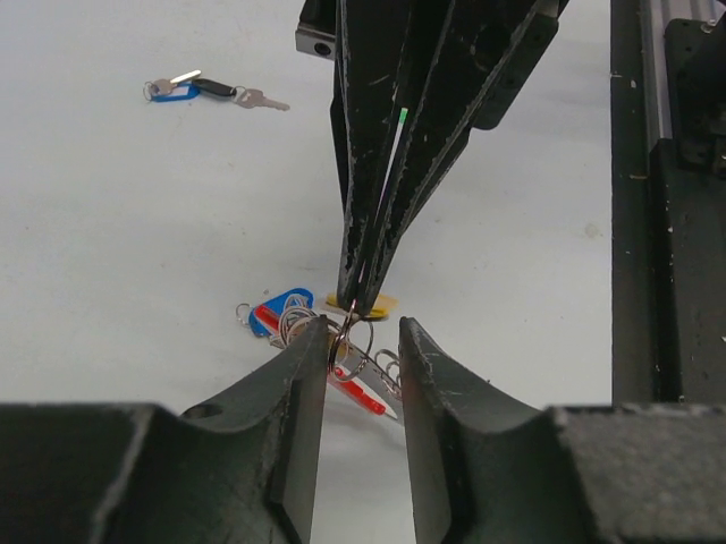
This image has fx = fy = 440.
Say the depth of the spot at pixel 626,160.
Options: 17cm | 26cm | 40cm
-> 40cm
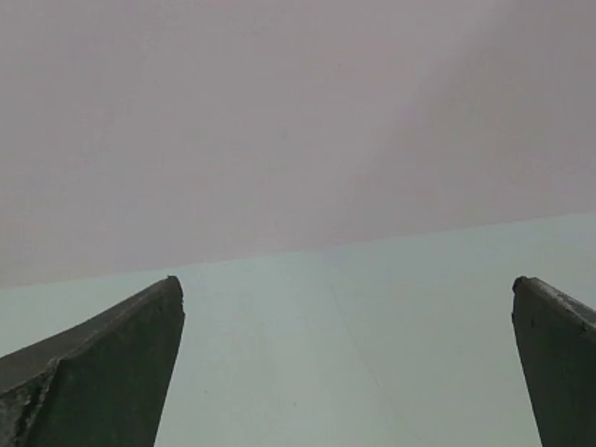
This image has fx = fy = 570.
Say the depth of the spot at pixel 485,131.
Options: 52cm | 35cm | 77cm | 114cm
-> 77cm
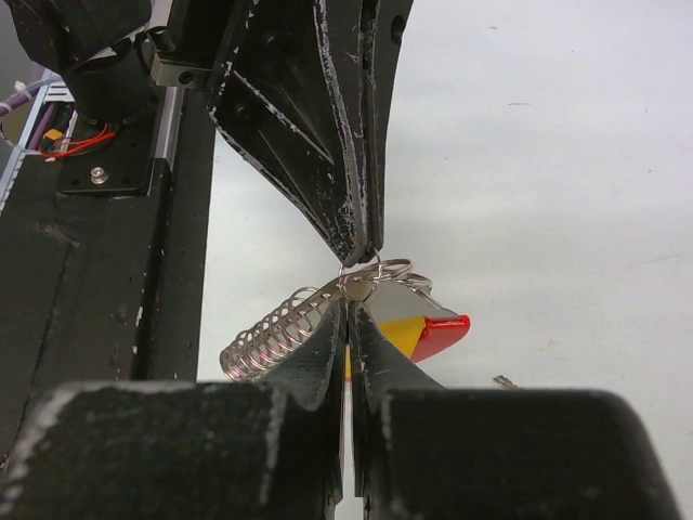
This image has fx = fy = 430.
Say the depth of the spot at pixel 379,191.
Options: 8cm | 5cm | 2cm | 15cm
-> 15cm
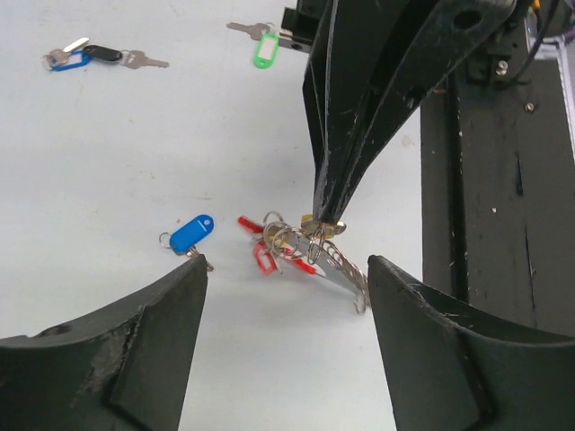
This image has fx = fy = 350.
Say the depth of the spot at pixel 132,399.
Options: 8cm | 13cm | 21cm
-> 8cm
